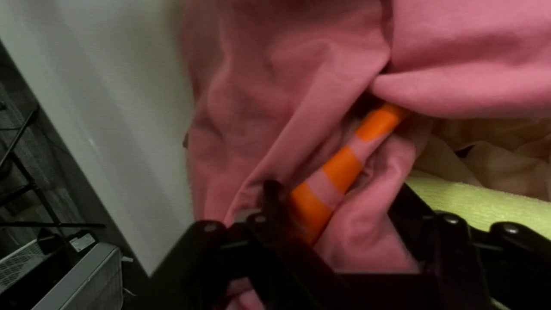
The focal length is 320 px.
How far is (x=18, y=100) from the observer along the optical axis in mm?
1494

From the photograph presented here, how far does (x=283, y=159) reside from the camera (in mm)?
151

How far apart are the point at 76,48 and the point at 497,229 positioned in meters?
0.185

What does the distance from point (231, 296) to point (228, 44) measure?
0.395 feet

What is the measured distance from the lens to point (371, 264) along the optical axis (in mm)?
135

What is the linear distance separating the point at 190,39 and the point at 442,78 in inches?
5.25

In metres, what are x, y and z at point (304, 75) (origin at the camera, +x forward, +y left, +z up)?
(0.155, -0.013, 0.040)

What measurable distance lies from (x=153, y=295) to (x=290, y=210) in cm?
7.3

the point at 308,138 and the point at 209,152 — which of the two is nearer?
the point at 308,138

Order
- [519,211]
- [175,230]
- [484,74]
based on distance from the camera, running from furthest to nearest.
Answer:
[175,230] → [519,211] → [484,74]

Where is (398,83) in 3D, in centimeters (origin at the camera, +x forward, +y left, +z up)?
(13.7, -5.2, 3.2)

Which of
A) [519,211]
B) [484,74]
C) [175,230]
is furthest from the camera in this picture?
[175,230]

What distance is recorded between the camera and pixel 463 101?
12.7 cm

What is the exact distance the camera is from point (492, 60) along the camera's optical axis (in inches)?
4.89

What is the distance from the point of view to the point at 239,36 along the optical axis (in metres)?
0.162

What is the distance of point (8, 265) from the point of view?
6.138ft

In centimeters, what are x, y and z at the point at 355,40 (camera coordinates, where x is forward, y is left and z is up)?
(14.7, -3.6, 5.4)

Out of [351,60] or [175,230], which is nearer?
[351,60]

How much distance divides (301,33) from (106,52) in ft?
0.311

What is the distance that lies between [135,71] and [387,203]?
0.473 ft

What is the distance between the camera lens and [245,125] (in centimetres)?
16.8

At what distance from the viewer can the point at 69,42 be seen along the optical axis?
135 millimetres
